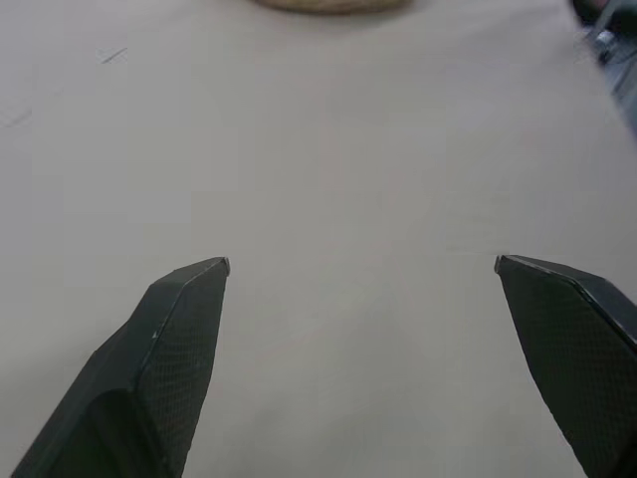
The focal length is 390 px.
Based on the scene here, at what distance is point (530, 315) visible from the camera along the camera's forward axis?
8.5 centimetres

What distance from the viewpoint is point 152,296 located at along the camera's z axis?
0.070 metres

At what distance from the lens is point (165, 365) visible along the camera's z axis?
6.3 centimetres

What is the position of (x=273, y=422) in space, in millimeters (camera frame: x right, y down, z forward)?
(-10, 42, 90)

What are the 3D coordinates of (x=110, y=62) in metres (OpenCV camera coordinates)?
(-0.159, -0.137, 0.298)

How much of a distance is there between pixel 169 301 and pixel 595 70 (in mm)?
373

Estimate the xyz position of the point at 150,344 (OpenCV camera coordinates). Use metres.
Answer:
(-0.026, 0.016, 0.061)

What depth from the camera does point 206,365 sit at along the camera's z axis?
82 millimetres

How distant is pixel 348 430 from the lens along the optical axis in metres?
0.097

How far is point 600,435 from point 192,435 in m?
0.072

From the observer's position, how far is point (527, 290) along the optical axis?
8.7 centimetres

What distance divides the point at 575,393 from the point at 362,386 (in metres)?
0.054

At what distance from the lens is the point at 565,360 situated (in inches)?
2.91

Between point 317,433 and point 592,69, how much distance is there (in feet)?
1.174

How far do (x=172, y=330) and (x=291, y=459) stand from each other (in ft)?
0.136

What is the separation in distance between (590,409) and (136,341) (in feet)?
0.253

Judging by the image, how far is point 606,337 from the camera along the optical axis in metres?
0.063

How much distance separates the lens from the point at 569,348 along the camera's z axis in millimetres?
73
